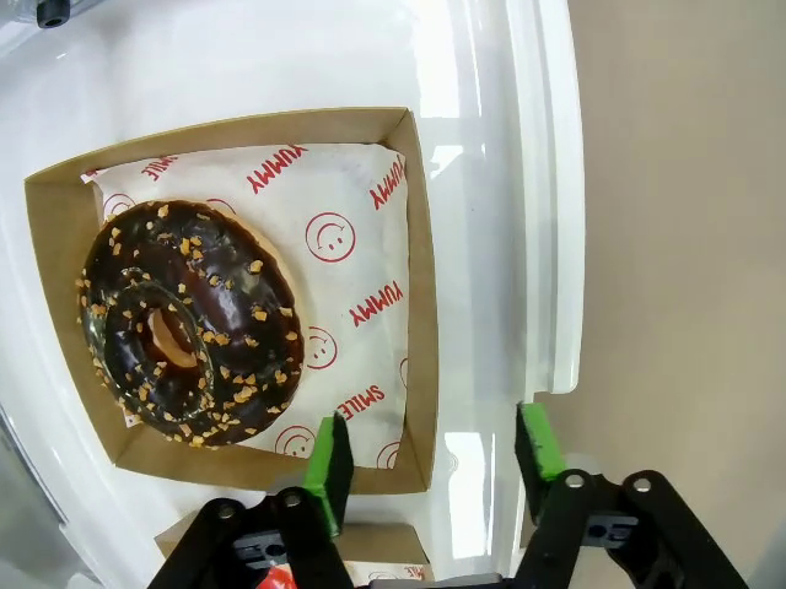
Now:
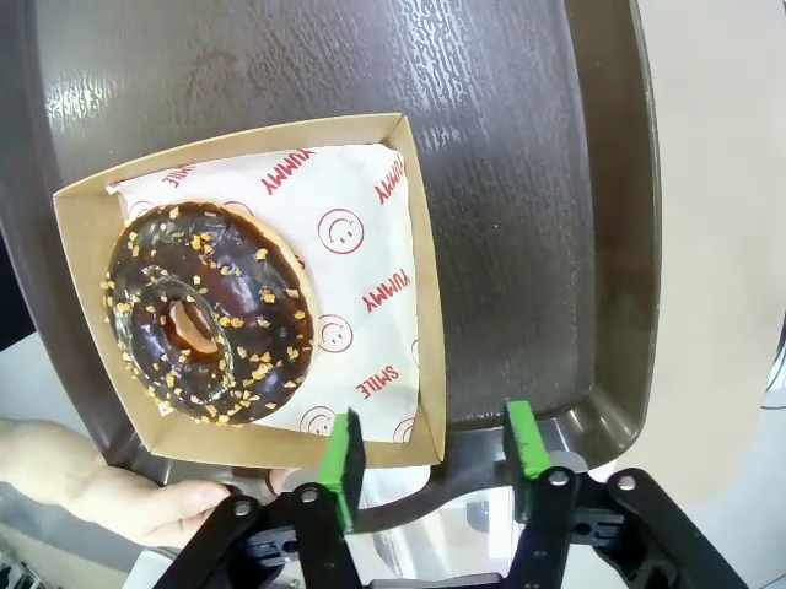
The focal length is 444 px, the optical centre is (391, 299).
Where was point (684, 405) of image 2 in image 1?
hidden
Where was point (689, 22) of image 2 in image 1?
out of view
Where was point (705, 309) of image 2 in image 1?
[724, 428]
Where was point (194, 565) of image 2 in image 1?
on the gripper
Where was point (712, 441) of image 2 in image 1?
out of view
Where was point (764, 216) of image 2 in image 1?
out of view
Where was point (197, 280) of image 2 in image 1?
moved
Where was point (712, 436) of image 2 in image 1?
out of view
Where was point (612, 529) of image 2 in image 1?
on the gripper
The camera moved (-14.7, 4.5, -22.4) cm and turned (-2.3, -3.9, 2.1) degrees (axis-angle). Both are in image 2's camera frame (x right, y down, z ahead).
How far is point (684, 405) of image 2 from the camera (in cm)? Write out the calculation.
Same point in image 1: hidden, so can't triangulate
Depth ~ 44.9 cm
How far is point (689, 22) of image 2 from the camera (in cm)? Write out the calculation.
Same point in image 1: out of view, so can't triangulate
Depth ~ 28.9 cm
